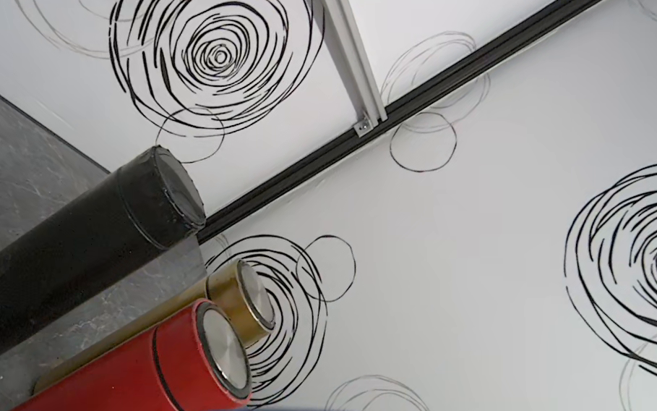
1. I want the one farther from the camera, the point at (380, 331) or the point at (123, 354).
point at (380, 331)
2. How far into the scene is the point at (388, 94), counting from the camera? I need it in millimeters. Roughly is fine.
941
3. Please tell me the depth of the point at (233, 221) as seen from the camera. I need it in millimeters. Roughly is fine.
989
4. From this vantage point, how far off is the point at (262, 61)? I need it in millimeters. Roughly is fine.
767
